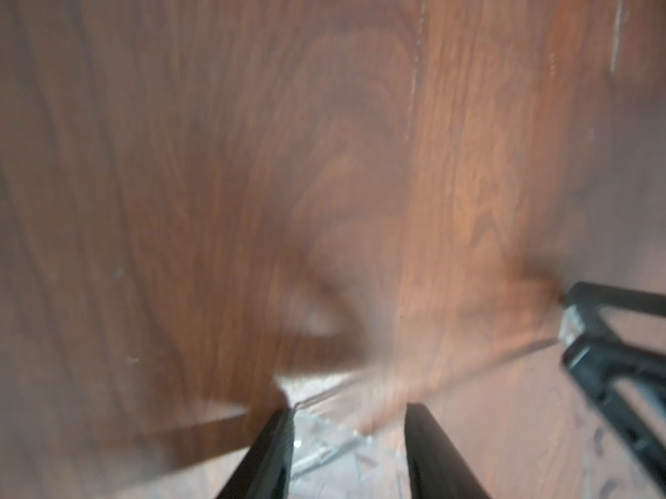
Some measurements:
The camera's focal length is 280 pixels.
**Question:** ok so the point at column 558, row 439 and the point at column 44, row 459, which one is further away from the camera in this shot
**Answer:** point at column 558, row 439

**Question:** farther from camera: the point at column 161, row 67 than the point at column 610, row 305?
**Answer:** nope

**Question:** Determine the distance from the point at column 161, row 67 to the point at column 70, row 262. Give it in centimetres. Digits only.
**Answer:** 4.7

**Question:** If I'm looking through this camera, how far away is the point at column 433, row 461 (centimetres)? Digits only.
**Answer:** 6.4

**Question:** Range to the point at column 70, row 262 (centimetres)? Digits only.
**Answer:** 6.9

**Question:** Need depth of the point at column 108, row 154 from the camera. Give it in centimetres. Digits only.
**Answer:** 6.7

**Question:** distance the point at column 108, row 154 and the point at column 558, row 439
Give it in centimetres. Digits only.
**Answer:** 28.0

